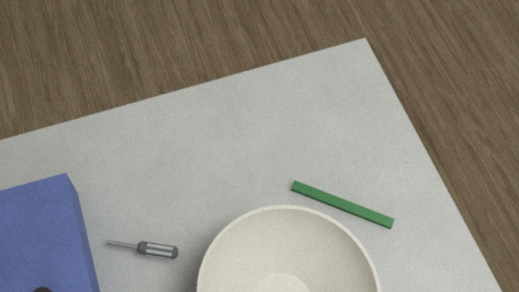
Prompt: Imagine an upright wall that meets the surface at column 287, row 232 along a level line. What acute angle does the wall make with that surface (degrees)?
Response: 43

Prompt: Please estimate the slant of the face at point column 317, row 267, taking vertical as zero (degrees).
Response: 49

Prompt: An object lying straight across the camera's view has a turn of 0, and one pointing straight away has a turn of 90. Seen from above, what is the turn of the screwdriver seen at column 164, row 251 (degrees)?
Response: 7

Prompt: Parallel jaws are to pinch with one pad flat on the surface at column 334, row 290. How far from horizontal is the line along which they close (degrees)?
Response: 48

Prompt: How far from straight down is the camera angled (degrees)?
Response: 26

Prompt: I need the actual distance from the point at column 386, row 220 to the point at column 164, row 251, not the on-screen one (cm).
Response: 23.0

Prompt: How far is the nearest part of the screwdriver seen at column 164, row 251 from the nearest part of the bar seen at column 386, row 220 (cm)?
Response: 13.5

